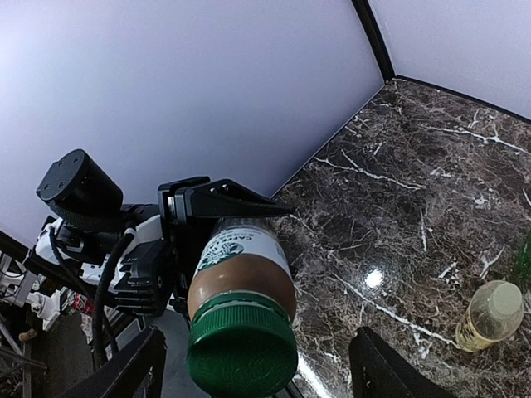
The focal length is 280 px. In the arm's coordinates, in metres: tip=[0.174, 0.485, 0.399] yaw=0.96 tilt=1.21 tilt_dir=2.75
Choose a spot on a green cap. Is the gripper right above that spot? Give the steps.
Green cap: pixel (242, 347)
Where the gripper would land: (258, 343)
Gap right in the image ≈ 0.000 m
Gap up in the image ≈ -0.003 m
Image right, in the arm's axes = (cos(yaw), sin(yaw)) = (cos(0.96), sin(0.96)) = (0.574, 0.819)
Image up, in the arm's axes = (-sin(yaw), cos(yaw)) = (-0.819, 0.574)
Move = gap right · image right + gap up · image up = 0.000 · (0.574, 0.819) + (-0.003) · (-0.819, 0.574) = (0.002, -0.002) m
Goal = tip + move = (0.174, 0.485) + (0.002, -0.002) = (0.176, 0.483) m
Distance to move = √(0.002² + (-0.002)²) = 0.003 m
Lined up (within 0.02 m)? 0.003 < 0.02, so yes
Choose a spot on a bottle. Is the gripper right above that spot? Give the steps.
Bottle: pixel (493, 317)
Where the gripper would land: (258, 343)
Gap right in the image ≈ 0.130 m
Gap up in the image ≈ 0.015 m
Image right, in the arm's axes = (cos(yaw), sin(yaw)) = (cos(0.96), sin(0.96)) = (0.574, 0.819)
Image up, in the arm's axes = (-sin(yaw), cos(yaw)) = (-0.819, 0.574)
Move = gap right · image right + gap up · image up = 0.130 · (0.574, 0.819) + 0.015 · (-0.819, 0.574) = (0.062, 0.115) m
Goal = tip + move = (0.174, 0.485) + (0.062, 0.115) = (0.236, 0.600) m
Distance to move = √(0.062² + 0.115²) = 0.131 m
Lined up (within 0.02 m)? 0.131 ≥ 0.02, so no
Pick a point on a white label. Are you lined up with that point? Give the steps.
White label: pixel (247, 240)
Where the gripper would land: (258, 343)
Gap right in the image ≈ -0.015 m
Gap up in the image ≈ 0.059 m
Image right, in the arm's axes = (cos(yaw), sin(yaw)) = (cos(0.96), sin(0.96)) = (0.574, 0.819)
Image up, in the arm's axes = (-sin(yaw), cos(yaw)) = (-0.819, 0.574)
Move = gap right · image right + gap up · image up = -0.015 · (0.574, 0.819) + 0.059 · (-0.819, 0.574) = (-0.057, 0.022) m
Goal = tip + move = (0.174, 0.485) + (-0.057, 0.022) = (0.117, 0.507) m
Distance to move = √((-0.057)² + 0.022²) = 0.061 m
Lined up (within 0.02 m)? 0.061 ≥ 0.02, so no
